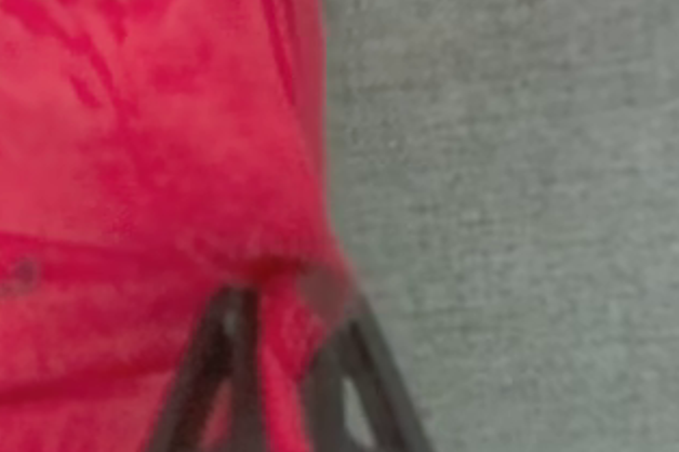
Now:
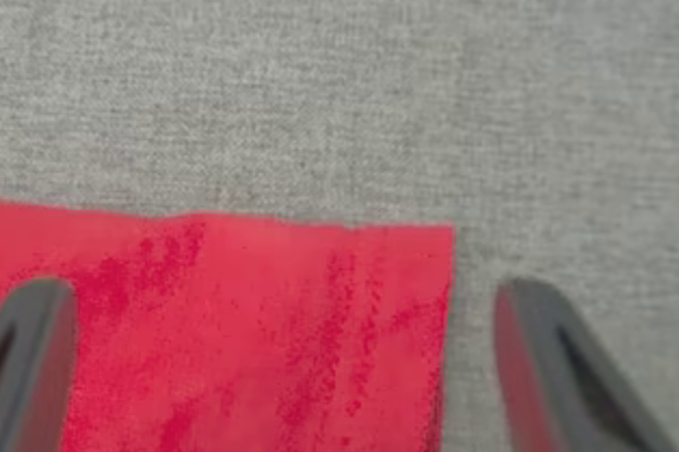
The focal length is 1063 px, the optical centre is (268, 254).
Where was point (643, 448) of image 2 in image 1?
on the gripper
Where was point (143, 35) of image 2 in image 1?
out of view
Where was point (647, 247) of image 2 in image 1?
out of view
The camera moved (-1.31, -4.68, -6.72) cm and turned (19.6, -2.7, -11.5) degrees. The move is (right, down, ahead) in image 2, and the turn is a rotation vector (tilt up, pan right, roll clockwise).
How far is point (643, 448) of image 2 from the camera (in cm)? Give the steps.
Same point in image 1: it moves with the camera, so can't triangulate
Estimated depth ~ 8.7 cm
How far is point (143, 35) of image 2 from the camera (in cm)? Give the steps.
Same point in image 1: out of view, so can't triangulate
Estimated depth ~ 20.7 cm
